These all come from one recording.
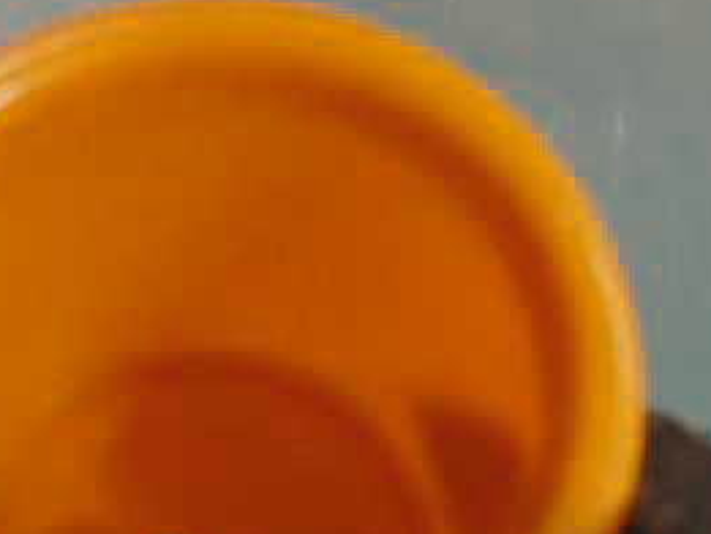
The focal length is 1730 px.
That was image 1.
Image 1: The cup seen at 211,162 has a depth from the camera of 131 mm.
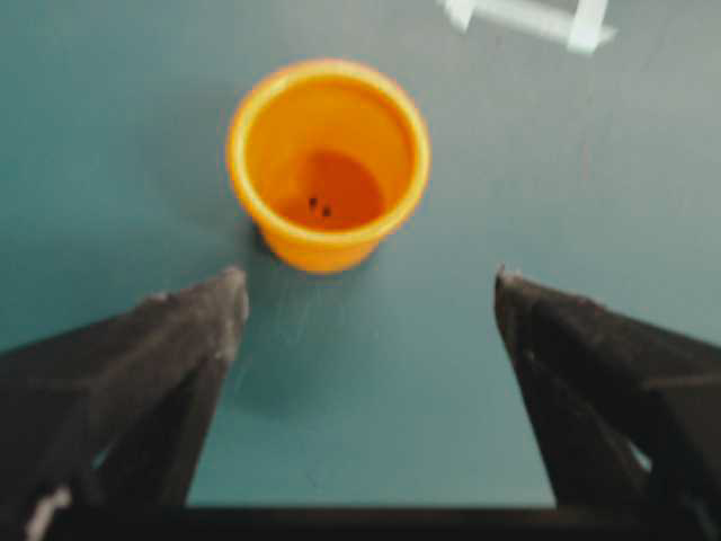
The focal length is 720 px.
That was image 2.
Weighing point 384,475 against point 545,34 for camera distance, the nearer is point 384,475.
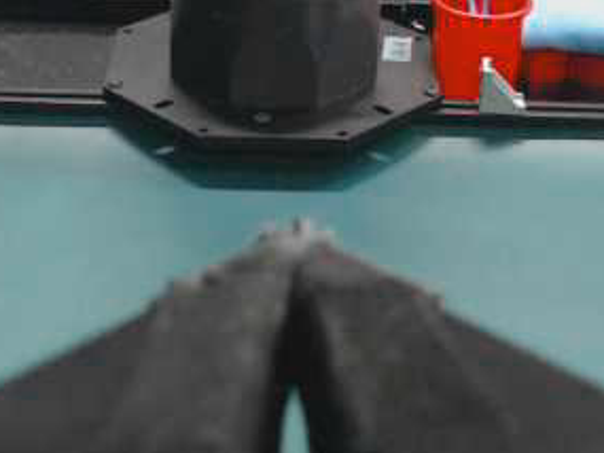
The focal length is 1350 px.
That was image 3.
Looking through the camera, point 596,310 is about 711 mm away.
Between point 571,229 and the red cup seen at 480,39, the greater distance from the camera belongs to the red cup seen at 480,39.
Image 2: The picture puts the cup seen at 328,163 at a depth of 285 mm.
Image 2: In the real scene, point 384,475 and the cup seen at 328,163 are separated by 121 mm, point to point.
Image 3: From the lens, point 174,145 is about 856 mm away.
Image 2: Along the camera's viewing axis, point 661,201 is 302 mm out.
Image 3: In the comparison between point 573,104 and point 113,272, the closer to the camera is point 113,272.
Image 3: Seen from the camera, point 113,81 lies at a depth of 892 mm.
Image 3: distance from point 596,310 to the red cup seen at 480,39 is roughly 294 mm
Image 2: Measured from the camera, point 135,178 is 284 mm away.
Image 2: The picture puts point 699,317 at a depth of 290 mm.
